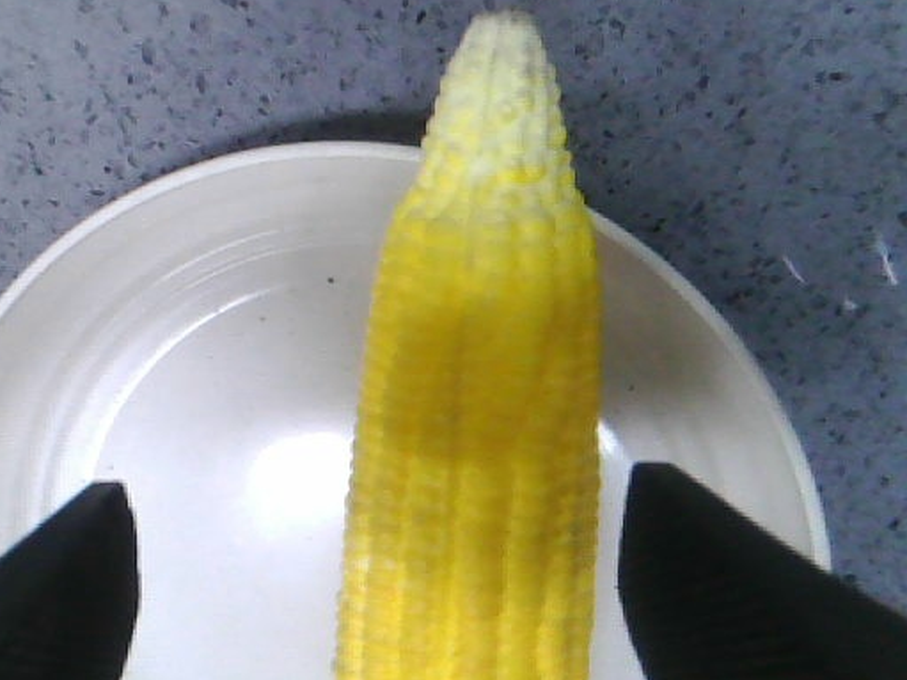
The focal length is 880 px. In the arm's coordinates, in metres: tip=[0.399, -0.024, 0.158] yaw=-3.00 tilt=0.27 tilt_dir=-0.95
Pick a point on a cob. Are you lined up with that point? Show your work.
Cob: pixel (465, 602)
Going straight down, the gripper lands at: (398, 464)
Gap right in the picture ≈ 0.012 m
Gap up in the picture ≈ -0.023 m
Picture right, in the arm's axes = (cos(yaw), sin(yaw)) = (cos(-3.00), sin(-3.00)) = (-0.990, -0.141)
Picture up, in the arm's axes = (-sin(yaw), cos(yaw)) = (0.141, -0.990)
Move = gap right × picture right + gap up × picture up = 0.012 × (-0.990, -0.141) + (-0.023) × (0.141, -0.990) = (-0.015, 0.021) m
Goal = tip + move = (0.399, -0.024) + (-0.015, 0.021) = (0.384, -0.003) m
Distance to move = √((-0.015)² + 0.021²) = 0.026 m
Lined up (within 0.02 m)? 0.026 ≥ 0.02, so no
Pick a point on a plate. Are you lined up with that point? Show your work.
Plate: pixel (174, 354)
Going straight down, the gripper lands at: (398, 464)
Gap right in the picture ≈ -0.055 m
Gap up in the picture ≈ 0.008 m
Picture right, in the arm's axes = (cos(yaw), sin(yaw)) = (cos(-3.00), sin(-3.00)) = (-0.990, -0.141)
Picture up, in the arm's axes = (-sin(yaw), cos(yaw)) = (0.141, -0.990)
Move = gap right × picture right + gap up × picture up = -0.055 × (-0.990, -0.141) + 0.008 × (0.141, -0.990) = (0.056, 0.000) m
Goal = tip + move = (0.399, -0.024) + (0.056, 0.000) = (0.455, -0.024) m
Distance to move = √(0.056² + 0.000²) = 0.056 m
Lined up (within 0.02 m)? 0.056 ≥ 0.02, so no
